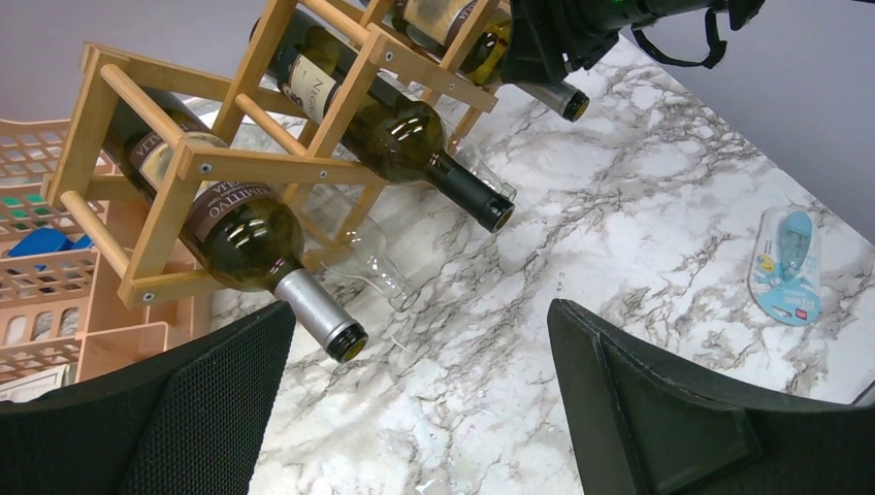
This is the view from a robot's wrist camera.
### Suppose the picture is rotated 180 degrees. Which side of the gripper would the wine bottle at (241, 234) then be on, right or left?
right

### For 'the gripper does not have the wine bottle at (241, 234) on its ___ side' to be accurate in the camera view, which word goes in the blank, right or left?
right

